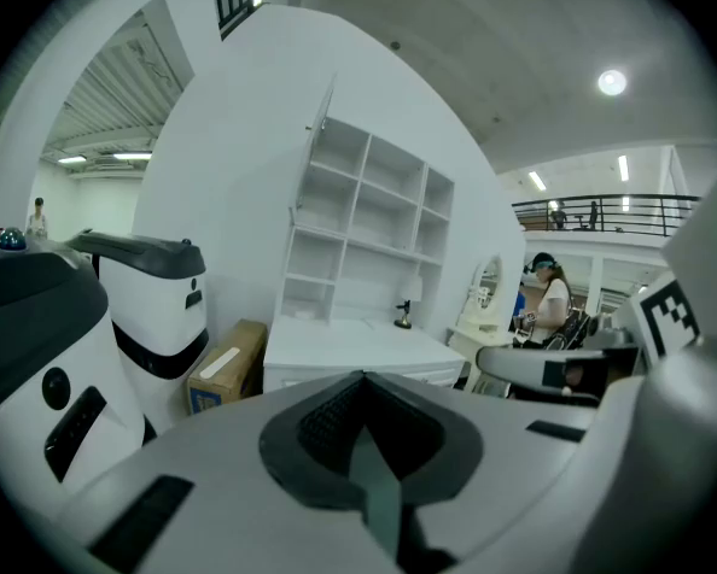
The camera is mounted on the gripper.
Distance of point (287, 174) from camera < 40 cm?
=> No.
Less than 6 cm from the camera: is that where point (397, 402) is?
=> No.
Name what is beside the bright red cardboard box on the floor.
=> The cardboard box is brown, not red; a white and black machine is beside it.
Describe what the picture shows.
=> A wide-angle view of a bright indoor space with a white desk and shelving unit against a white wall, robot-like white and black machines on the left, and a few people in the background.
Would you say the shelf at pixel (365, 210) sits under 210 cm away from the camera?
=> Yes.
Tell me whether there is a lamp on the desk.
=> Yes, there is.
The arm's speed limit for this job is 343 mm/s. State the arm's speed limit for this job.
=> 343 mm/s
